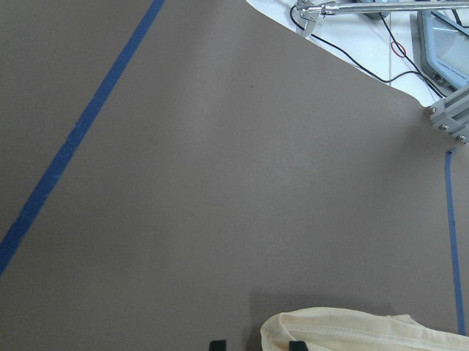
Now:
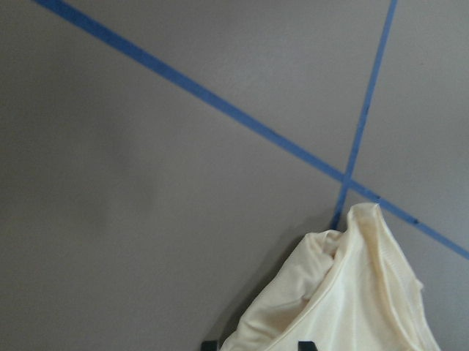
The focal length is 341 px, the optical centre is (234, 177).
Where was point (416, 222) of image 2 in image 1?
out of view
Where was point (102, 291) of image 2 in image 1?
out of view
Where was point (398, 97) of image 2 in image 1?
out of view
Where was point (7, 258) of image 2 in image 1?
out of view
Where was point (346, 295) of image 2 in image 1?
out of view
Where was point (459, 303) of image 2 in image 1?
out of view
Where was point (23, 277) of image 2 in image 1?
out of view
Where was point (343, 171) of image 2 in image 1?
out of view
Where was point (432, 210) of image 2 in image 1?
out of view
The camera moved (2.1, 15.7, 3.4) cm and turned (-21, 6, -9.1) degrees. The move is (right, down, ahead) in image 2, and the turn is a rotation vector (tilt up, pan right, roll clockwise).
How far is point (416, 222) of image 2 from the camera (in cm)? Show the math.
Same point in image 1: out of view, so can't triangulate
Depth by eye ≈ 39.2 cm
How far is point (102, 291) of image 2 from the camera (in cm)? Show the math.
Same point in image 1: out of view, so can't triangulate
Depth by eye ≈ 21.7 cm
